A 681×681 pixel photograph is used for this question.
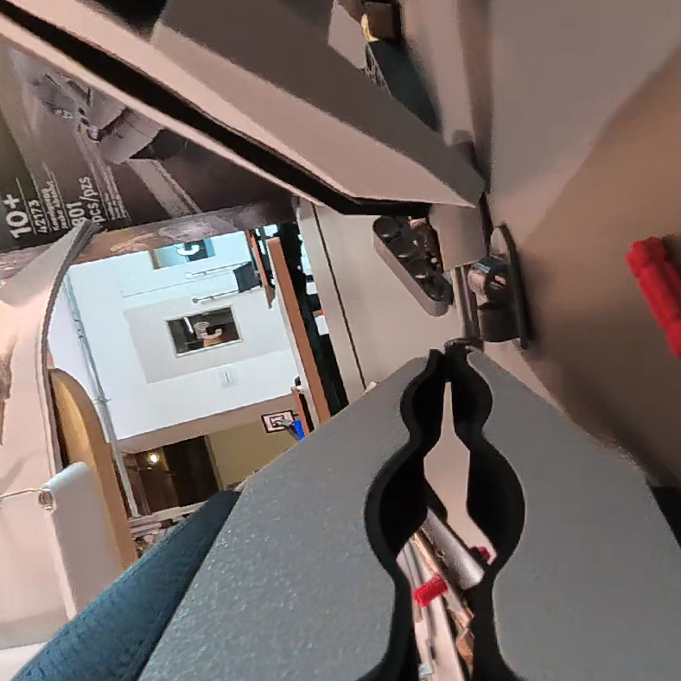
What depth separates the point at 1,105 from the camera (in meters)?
0.551

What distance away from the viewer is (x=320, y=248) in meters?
0.507

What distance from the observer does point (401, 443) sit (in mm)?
102

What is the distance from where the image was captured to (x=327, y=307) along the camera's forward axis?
580mm

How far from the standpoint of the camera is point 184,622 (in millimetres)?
76

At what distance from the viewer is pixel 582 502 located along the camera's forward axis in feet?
0.284

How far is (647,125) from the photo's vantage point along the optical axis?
0.270 ft

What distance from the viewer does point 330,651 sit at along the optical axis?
70mm
